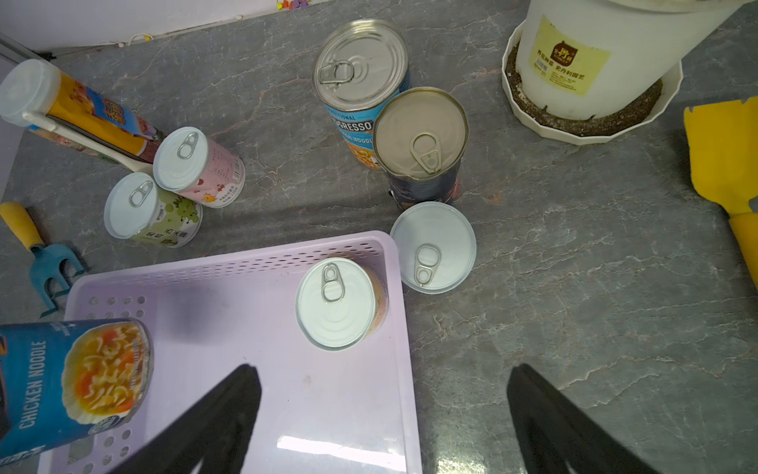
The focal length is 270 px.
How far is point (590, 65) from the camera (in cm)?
21.9
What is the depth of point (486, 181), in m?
0.294
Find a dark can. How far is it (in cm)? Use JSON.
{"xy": [422, 124], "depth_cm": 20.7}
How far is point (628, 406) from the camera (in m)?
0.229
